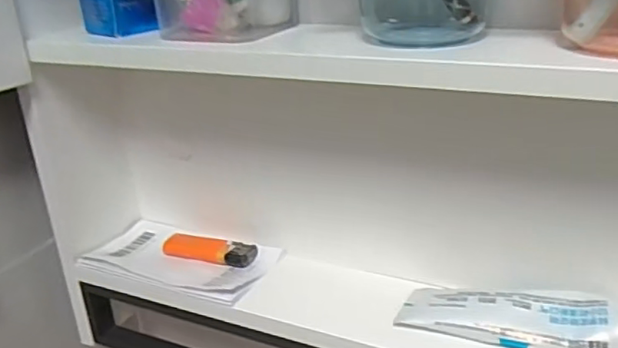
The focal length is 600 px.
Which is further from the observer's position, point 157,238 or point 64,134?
point 157,238

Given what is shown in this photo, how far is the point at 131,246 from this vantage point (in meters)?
0.540

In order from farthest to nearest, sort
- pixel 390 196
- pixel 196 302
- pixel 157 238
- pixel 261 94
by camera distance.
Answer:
pixel 390 196 → pixel 261 94 → pixel 157 238 → pixel 196 302

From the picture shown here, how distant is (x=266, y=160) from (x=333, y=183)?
0.082 meters

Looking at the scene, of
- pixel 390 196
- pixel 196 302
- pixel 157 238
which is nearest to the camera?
pixel 196 302

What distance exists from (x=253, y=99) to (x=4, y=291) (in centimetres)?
28.5

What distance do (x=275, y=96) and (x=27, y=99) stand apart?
0.775 feet

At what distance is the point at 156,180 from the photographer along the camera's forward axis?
58.0 cm

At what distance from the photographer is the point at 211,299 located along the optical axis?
453 mm

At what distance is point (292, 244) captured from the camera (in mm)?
673

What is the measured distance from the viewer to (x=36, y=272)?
54.8cm

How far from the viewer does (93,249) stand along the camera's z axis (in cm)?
54.5

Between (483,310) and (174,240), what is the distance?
0.274 m

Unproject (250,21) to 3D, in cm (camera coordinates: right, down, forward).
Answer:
(-4.0, -10.5, 40.7)

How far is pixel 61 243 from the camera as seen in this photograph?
0.524 m

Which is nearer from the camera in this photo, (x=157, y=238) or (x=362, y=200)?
(x=157, y=238)

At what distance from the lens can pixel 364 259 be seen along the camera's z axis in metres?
0.683

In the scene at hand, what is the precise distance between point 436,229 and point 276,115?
221 millimetres

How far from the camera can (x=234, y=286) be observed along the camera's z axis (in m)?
0.456

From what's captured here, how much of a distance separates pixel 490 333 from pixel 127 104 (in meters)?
0.356

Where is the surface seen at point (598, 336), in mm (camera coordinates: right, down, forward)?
(179, 100, 363)

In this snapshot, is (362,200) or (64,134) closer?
(64,134)

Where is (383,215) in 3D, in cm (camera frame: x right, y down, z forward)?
(8.4, 4.7, 67.4)
